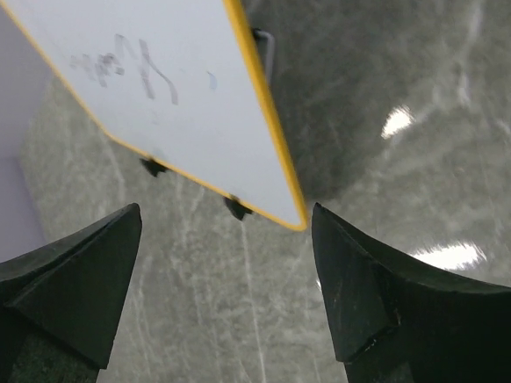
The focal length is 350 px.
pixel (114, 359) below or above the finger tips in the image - Below
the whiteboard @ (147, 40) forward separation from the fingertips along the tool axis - 12.6 centimetres
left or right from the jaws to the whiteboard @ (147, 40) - Left
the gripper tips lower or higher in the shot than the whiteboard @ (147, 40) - Lower
